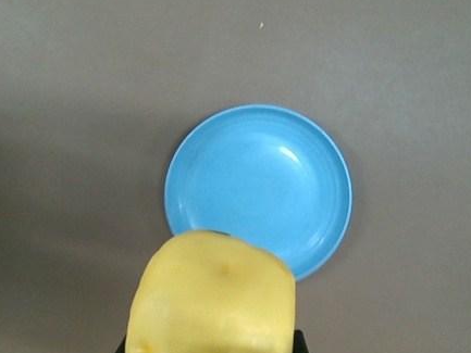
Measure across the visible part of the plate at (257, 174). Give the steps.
Actual span ~ 19.4 cm
Opposite edges: (176, 151), (349, 215)
Span in the image = sqrt((349 - 176)**2 + (215 - 151)**2) = 184 px
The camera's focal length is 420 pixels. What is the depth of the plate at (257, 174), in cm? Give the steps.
Distance from the camera = focal length * actual span / span in the image = 420 * 19.4 / 184 = 44.3 cm
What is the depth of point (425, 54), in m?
0.422
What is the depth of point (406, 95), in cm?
43.1
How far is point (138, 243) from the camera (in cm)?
48.6
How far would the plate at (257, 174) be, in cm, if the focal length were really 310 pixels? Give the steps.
Distance from the camera = focal length * actual span / span in the image = 310 * 19.4 / 184 = 32.7 cm
